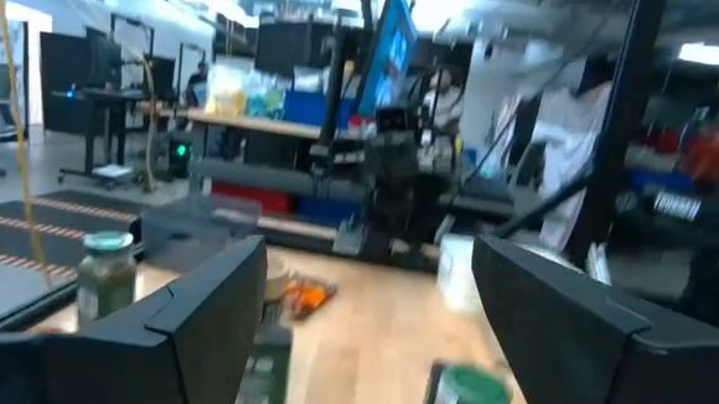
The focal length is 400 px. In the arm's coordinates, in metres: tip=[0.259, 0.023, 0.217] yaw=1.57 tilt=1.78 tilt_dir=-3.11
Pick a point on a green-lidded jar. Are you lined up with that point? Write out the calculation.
Green-lidded jar: at (108, 265)
Where the gripper would land if it went straight down: below the picture
Gap right in the picture ≈ -0.215 m
Gap up in the picture ≈ 0.280 m
Picture right, in the arm's axes = (cos(yaw), sin(yaw)) = (cos(1.57), sin(1.57)) = (0.001, 1.000)
Picture up, in the arm's axes = (-sin(yaw), cos(yaw)) = (-1.000, 0.001)
Move = gap right × picture right + gap up × picture up = -0.215 × (0.001, 1.000) + 0.280 × (-1.000, 0.001) = (-0.280, -0.215) m
Goal = tip + move = (0.259, 0.023) + (-0.280, -0.215) = (-0.021, -0.192) m
Distance to move = √((-0.280)² + (-0.215)²) = 0.353 m
Lined up (within 0.02 m)? 0.353 ≥ 0.02, so no
